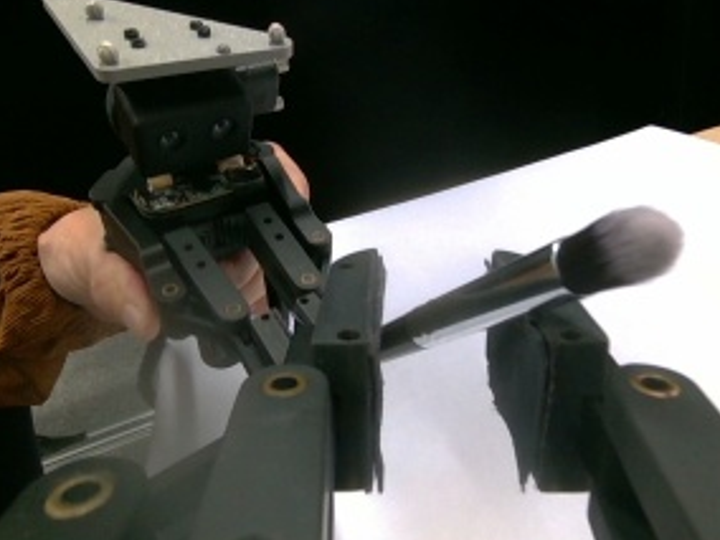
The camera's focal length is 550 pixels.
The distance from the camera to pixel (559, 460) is 8 centimeters.
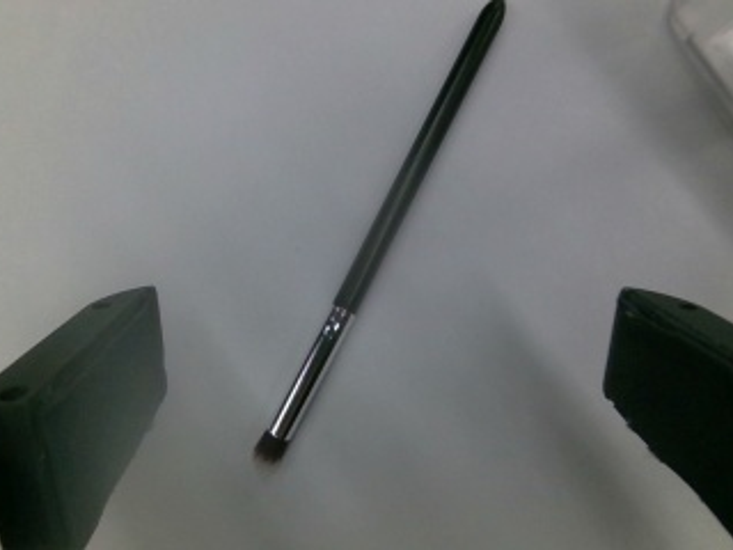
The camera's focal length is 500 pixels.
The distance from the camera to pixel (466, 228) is 15 centimeters.
